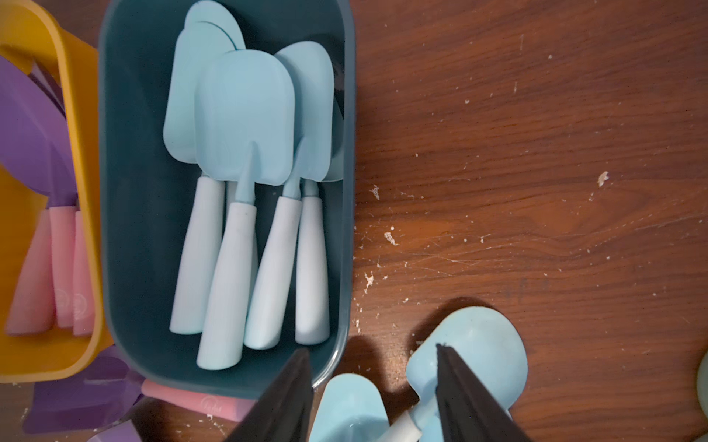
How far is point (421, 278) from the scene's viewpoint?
20.5cm

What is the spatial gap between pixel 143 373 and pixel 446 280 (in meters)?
0.225

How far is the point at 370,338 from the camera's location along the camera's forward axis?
0.210 metres

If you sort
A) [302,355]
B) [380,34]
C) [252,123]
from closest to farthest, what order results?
[302,355]
[252,123]
[380,34]

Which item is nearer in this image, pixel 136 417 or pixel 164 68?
pixel 164 68

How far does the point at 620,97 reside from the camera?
0.188m

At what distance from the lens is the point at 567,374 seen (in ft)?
0.626

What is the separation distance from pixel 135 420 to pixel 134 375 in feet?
0.130

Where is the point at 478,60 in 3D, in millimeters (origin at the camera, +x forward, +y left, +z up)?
(200, -97, 122)

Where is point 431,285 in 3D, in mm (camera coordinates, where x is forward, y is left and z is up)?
(204, -61, -49)

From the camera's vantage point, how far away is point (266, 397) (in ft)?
0.225

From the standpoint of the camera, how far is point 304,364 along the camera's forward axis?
8.5 cm

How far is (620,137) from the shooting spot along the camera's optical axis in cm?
18.8

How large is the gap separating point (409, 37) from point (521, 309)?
22.6 cm

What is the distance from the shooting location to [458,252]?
0.202 metres

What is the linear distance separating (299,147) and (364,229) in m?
0.081

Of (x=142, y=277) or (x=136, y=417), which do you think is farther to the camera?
(x=136, y=417)

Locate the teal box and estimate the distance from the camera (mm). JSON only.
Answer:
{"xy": [115, 192], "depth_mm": 170}
